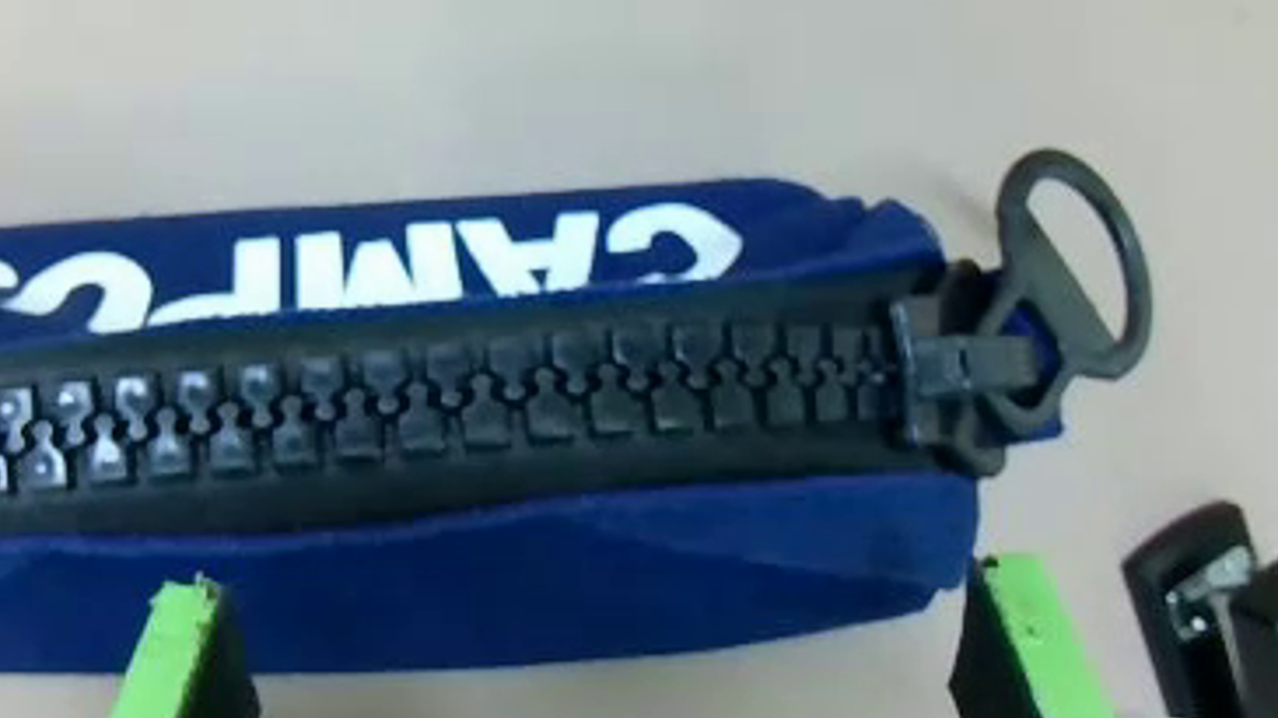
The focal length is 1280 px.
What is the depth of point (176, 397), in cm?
18.1
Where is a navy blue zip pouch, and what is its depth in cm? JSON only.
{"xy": [600, 425], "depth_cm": 18.5}
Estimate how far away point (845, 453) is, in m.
0.189
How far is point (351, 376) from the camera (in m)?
0.183
